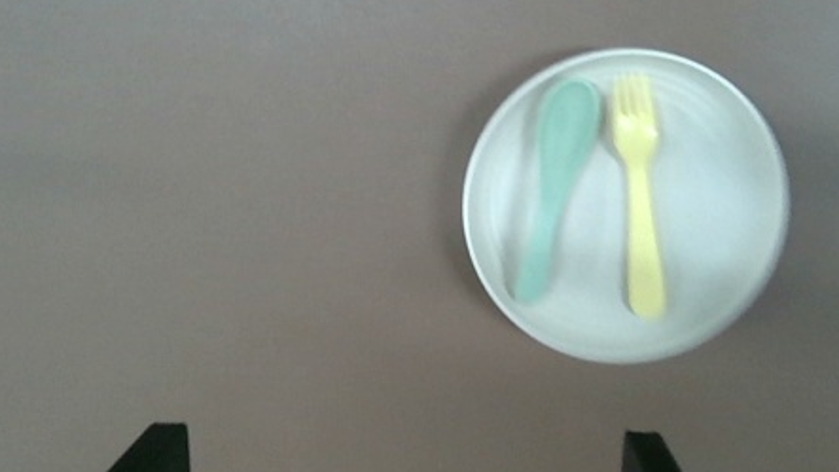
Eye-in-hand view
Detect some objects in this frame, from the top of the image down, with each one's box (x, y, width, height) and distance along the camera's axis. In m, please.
- white plate: [464, 49, 324, 315], 0.473 m
- yellow fork: [610, 74, 57, 244], 0.459 m
- teal spoon: [513, 80, 89, 221], 0.458 m

